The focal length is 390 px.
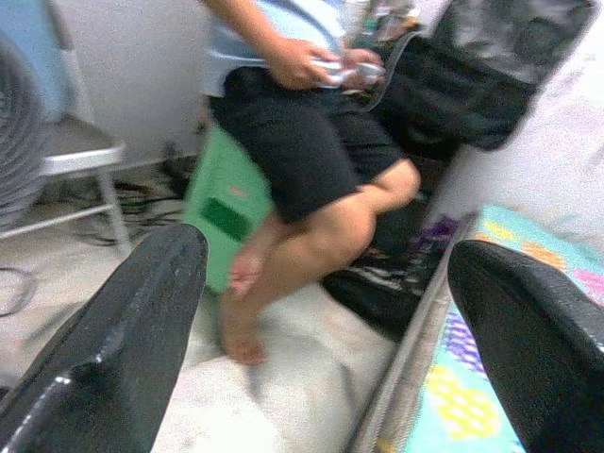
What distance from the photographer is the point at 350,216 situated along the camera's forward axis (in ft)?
2.509

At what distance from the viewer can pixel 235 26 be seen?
2.419ft

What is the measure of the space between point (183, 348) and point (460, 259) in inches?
2.83

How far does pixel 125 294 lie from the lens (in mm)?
66

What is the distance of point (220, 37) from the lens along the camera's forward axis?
0.833 metres

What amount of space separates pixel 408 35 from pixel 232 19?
0.683 meters

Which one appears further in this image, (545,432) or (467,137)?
(467,137)

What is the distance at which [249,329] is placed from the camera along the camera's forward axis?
97.8 cm

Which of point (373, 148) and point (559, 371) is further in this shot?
point (373, 148)

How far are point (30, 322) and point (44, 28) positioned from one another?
0.727 m

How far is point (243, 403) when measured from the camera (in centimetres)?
95.1

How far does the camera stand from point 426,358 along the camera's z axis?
68.0cm

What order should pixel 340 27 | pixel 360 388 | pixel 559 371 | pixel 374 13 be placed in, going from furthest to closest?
pixel 374 13
pixel 360 388
pixel 340 27
pixel 559 371

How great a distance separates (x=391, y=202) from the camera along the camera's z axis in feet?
3.347

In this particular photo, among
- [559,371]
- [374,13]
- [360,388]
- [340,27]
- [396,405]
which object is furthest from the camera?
[374,13]

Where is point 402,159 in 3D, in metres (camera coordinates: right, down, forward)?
(0.269, -0.183, 1.036)

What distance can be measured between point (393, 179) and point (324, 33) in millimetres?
392

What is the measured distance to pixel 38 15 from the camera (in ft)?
3.100

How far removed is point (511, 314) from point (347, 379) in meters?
1.126

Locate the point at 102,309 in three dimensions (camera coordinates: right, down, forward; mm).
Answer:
(-33, 13, 64)

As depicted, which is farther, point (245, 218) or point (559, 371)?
point (245, 218)

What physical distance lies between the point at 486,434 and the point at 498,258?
1.858 feet

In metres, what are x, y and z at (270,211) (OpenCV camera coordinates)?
(-0.077, -0.038, 0.912)
